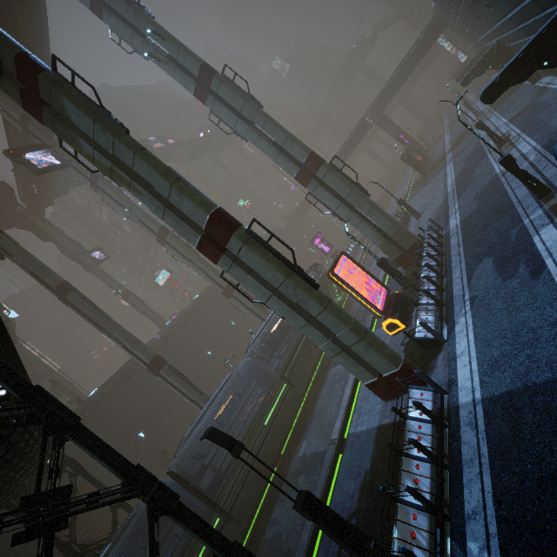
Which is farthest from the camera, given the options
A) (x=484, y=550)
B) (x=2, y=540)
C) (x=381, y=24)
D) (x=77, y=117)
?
(x=381, y=24)

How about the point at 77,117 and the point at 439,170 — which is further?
the point at 439,170

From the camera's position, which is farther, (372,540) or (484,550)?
(372,540)

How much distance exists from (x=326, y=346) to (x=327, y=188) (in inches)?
453

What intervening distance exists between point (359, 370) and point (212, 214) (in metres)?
8.39

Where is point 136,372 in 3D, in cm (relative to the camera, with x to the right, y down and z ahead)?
(-1657, 1090, 3244)

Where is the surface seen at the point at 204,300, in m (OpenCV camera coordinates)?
(-11.08, 3.34, 41.97)

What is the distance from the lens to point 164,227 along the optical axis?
94.3 feet

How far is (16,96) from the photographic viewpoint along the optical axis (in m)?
11.1

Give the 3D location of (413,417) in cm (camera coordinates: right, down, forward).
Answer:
(433, 444, 891)

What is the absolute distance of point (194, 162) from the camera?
75.8 meters

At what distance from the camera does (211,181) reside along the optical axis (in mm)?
76750

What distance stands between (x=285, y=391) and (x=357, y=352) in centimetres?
1061

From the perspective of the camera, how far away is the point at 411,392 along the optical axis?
9.72 m

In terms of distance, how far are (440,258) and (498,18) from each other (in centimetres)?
1878

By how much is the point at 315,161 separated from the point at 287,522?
2012 centimetres

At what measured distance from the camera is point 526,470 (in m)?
6.13

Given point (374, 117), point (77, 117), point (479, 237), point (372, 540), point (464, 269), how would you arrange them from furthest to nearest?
1. point (374, 117)
2. point (479, 237)
3. point (464, 269)
4. point (77, 117)
5. point (372, 540)

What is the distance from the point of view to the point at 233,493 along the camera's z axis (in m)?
14.9

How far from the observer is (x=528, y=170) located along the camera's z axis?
14.9m

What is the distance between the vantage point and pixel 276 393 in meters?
19.3

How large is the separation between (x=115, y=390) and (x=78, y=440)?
93.7ft

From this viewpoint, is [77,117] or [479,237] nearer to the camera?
[77,117]
